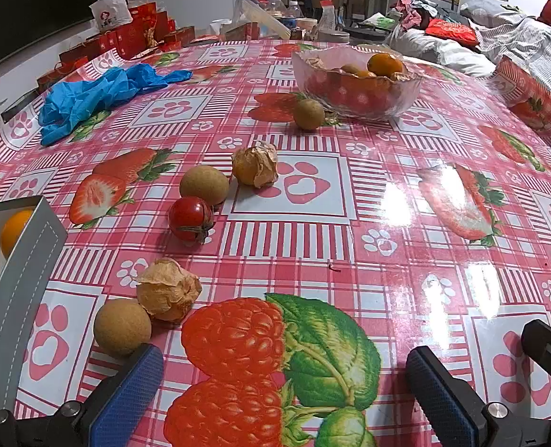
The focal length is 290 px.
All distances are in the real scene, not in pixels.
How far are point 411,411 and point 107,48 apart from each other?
219.4cm

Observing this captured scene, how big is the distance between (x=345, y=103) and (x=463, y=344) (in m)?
0.203

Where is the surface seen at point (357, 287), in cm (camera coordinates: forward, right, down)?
(13.1, 3.9, 2.9)

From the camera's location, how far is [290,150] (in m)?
0.212

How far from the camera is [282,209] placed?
0.553ft

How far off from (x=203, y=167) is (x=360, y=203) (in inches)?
3.71

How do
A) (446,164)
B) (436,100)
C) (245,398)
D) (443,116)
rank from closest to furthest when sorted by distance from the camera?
(245,398), (446,164), (443,116), (436,100)

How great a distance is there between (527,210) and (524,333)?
0.128 metres

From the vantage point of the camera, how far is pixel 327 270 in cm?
13.8

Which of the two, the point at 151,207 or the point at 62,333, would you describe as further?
the point at 151,207

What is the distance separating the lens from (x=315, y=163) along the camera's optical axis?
200 millimetres

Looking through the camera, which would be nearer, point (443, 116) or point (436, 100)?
point (443, 116)

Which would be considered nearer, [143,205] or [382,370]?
[382,370]

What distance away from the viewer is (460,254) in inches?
5.68

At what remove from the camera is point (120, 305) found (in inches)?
3.93

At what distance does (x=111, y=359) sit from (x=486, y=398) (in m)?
0.172

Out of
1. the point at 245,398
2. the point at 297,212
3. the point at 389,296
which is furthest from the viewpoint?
the point at 297,212

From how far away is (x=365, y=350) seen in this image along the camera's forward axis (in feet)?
0.360

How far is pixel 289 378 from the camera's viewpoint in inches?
4.04

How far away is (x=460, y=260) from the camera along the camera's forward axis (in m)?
0.141

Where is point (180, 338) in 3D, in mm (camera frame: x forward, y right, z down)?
(115, -41, 49)

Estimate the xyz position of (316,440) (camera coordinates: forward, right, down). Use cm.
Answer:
(8.5, 1.5, 7.9)

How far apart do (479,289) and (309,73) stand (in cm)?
20.8
